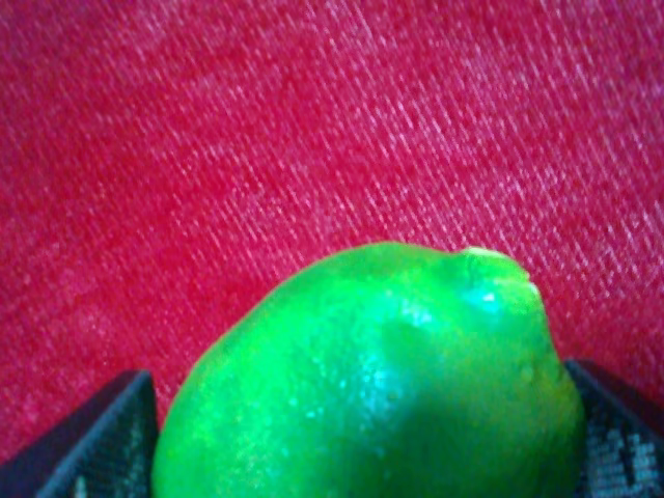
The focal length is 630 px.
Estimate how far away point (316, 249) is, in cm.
14.2
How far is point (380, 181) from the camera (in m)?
0.14
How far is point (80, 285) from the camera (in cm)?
15.1
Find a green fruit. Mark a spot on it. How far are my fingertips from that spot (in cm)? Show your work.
Where the fingertips would meet: at (347, 407), depth ≈ 12.0 cm
Green fruit: at (397, 370), depth ≈ 8.1 cm
Ahead = object depth − fingertip depth = 8.1 − 12.0 = -3.9 cm
Right of the fingertips ≈ 0.6 cm
Down from the fingertips ≈ -1.4 cm
Straight-line distance = √(ahead² + right² + down²) = √((-3.9)² + 0.6² + (-1.4)²) = 4.2 cm
